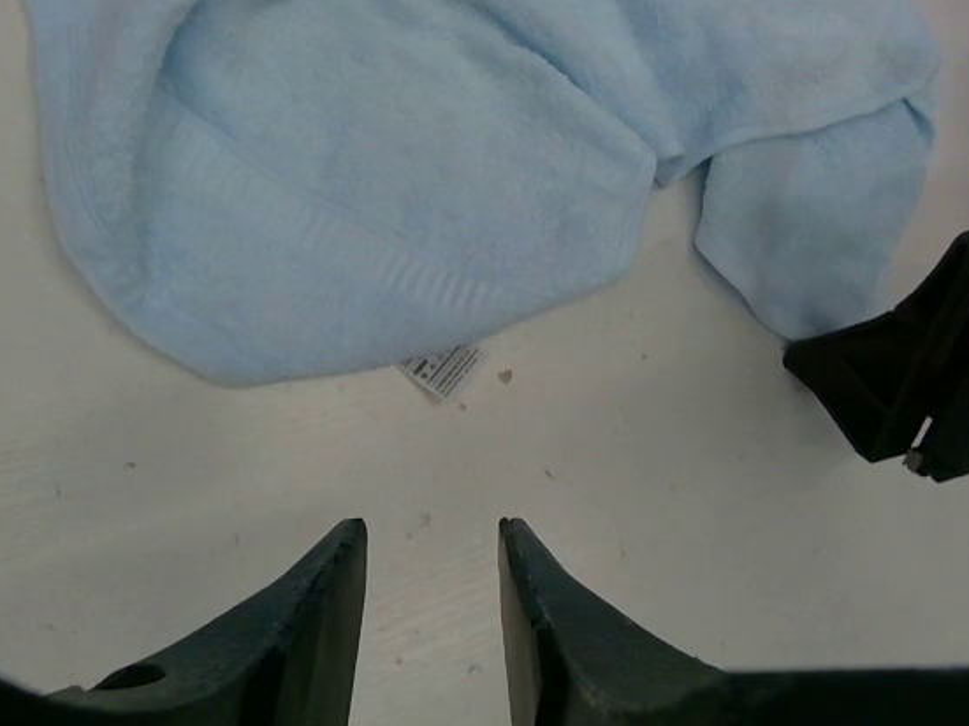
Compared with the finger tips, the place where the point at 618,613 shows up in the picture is lower.
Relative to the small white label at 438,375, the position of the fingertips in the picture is lower.
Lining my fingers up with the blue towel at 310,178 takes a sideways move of 2.1 inches to the left.
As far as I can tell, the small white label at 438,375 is 11.2 inches from the camera.
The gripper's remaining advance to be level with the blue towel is 6.5 inches.
